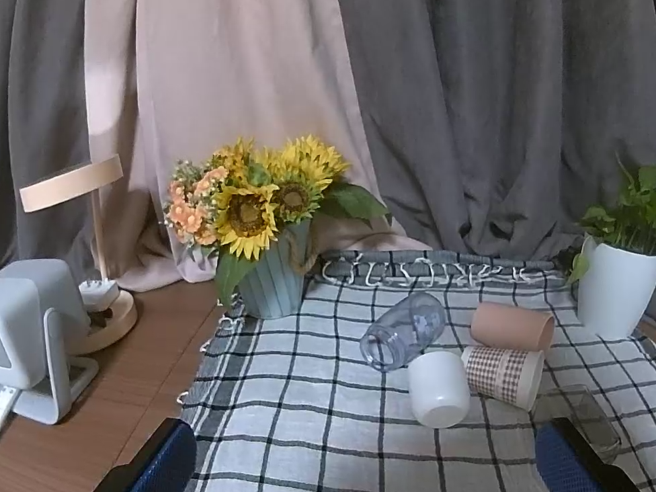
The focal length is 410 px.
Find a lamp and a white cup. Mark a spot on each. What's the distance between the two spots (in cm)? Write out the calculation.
Lamp: pixel (72, 186), depth ≈ 44.0 cm
White cup: pixel (437, 389), depth ≈ 41.8 cm
Gap across the image ≈ 53.1 cm
Depth gap = 44.0 − 41.8 = 2.2 cm
Total distance = √(gap across the image² + depth gap²) = √(53.1² + 2.2²) = 53.1 cm
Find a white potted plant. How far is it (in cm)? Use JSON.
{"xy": [618, 285], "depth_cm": 52.4}
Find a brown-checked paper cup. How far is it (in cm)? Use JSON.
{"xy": [503, 372], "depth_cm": 44.1}
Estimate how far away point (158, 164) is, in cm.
63.0
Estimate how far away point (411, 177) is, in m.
0.702
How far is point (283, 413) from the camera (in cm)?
45.6
